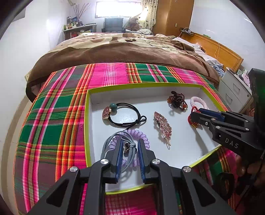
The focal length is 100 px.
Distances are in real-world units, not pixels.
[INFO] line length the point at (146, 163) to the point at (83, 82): 226 mm.
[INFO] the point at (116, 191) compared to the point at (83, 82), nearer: The point at (116, 191).
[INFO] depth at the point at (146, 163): 74 mm.
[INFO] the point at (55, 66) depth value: 427 mm.
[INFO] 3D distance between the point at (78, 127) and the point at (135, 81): 164 mm.
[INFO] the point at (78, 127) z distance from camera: 143 mm.
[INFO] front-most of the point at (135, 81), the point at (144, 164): The point at (144, 164).
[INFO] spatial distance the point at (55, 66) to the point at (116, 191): 674 mm.
